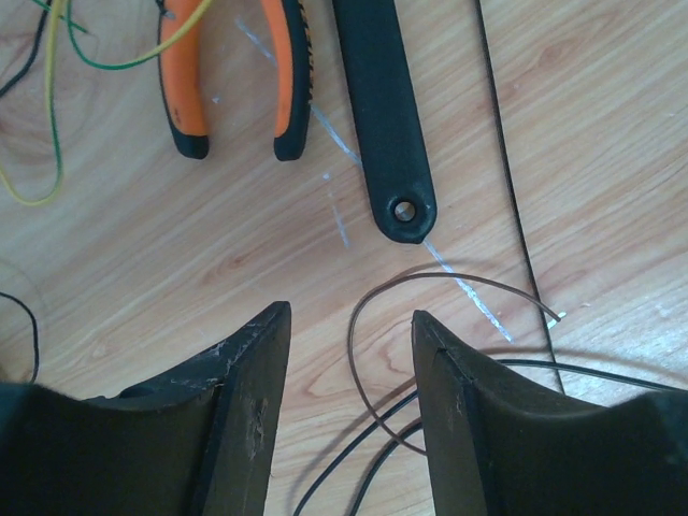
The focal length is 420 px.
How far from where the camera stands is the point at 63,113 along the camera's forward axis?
0.18 meters

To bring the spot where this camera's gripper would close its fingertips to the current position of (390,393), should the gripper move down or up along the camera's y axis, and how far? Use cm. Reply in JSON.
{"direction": "down", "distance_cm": 4.1}

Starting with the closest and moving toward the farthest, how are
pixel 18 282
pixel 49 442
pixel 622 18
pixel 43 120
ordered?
pixel 49 442 < pixel 622 18 < pixel 43 120 < pixel 18 282

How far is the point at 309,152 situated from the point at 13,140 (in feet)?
0.44

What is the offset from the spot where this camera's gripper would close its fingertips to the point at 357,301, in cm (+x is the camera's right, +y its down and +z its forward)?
(0.4, -0.2, 3.1)

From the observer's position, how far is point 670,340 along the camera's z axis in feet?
0.54

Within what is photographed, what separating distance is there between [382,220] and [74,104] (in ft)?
0.46

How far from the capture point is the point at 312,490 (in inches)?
8.16

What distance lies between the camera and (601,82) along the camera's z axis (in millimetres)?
147

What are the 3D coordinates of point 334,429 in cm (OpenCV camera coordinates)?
(-0.7, 7.9, 19.7)

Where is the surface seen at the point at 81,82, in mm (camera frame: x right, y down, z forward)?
(-112, -75, 173)

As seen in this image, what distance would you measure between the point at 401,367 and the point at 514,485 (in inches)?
5.00

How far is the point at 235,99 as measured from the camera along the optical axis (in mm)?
166

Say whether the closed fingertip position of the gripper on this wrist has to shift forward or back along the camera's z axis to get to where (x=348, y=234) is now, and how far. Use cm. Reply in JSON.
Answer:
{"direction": "forward", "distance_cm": 2.4}

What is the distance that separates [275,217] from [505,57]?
106mm

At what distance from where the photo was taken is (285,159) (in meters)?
0.16

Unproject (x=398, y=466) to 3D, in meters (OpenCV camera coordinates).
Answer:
(0.023, 0.097, 0.197)

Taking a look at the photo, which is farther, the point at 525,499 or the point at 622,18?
the point at 622,18

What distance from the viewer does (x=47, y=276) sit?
198 millimetres

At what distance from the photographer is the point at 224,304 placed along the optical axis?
0.620 ft

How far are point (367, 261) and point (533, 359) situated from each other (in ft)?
0.27

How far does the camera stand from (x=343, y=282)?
179 millimetres

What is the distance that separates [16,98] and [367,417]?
8.19 inches

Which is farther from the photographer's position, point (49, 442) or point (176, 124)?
point (176, 124)

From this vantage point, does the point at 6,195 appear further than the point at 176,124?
Yes

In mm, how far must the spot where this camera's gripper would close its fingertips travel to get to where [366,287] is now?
30

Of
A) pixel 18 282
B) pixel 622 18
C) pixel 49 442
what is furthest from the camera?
pixel 18 282
